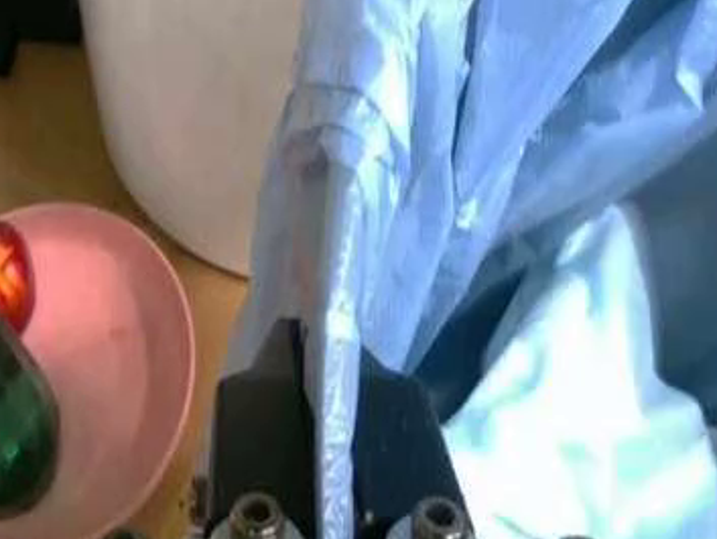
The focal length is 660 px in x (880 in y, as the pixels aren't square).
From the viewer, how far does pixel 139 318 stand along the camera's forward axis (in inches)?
19.98

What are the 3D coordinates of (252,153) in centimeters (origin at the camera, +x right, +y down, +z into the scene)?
(-7.7, -6.2, 48.1)

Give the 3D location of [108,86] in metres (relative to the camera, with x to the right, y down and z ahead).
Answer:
(-0.194, -0.106, 0.501)

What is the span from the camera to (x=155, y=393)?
480 millimetres

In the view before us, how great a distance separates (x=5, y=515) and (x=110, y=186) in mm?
239

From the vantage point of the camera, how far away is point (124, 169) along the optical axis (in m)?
0.544

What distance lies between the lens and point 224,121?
0.468 m

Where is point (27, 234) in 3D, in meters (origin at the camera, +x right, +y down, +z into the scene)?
(-0.273, -0.023, 0.516)

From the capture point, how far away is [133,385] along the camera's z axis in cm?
48.4

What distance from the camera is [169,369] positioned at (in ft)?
1.591

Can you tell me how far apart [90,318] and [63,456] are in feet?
0.300

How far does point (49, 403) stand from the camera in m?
0.422

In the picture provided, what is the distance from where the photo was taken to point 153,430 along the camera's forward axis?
465 mm

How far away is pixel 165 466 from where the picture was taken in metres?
0.448
